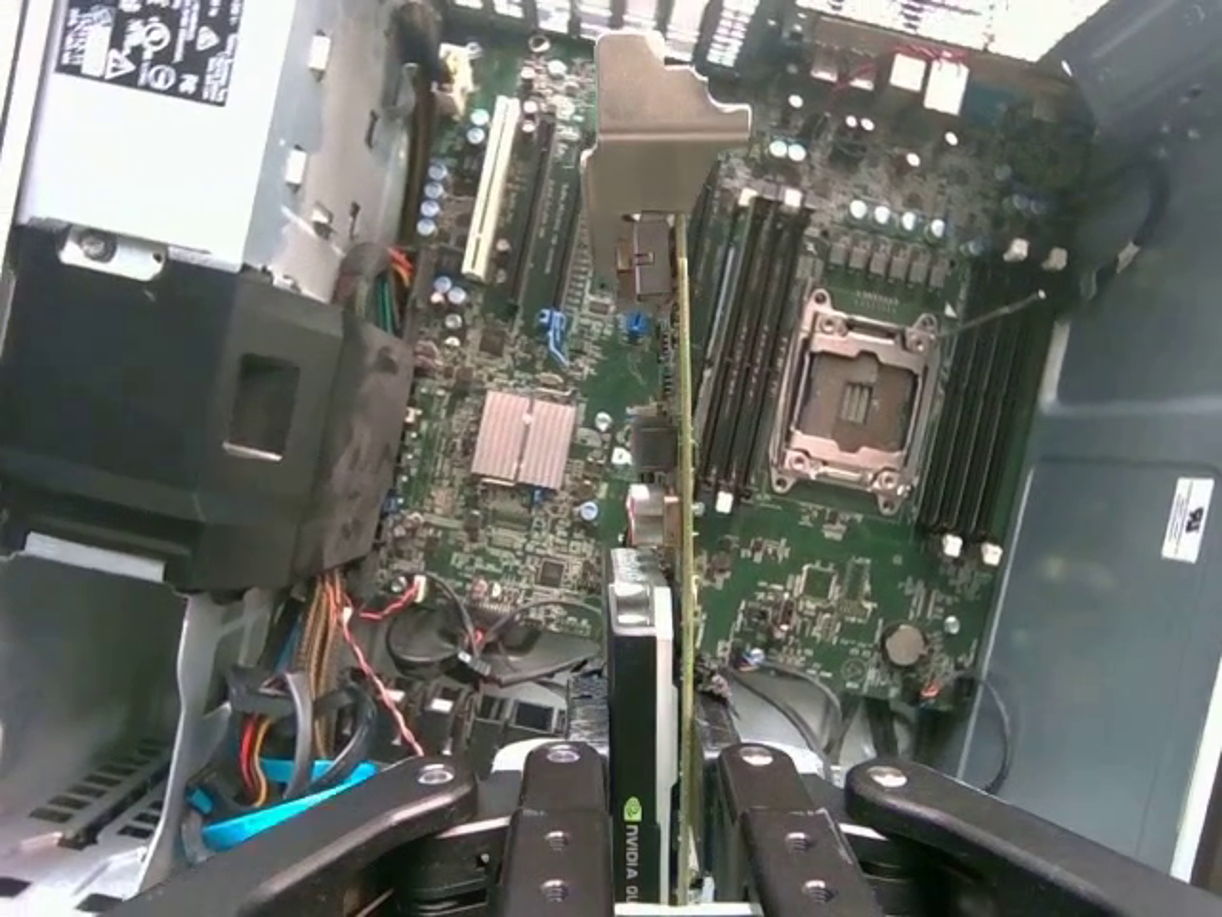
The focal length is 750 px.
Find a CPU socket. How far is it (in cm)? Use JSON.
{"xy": [860, 377], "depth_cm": 37.4}
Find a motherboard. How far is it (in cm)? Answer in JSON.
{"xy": [881, 256], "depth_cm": 37.0}
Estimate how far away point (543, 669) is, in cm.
35.5
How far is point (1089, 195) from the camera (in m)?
0.366
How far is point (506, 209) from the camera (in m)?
0.368
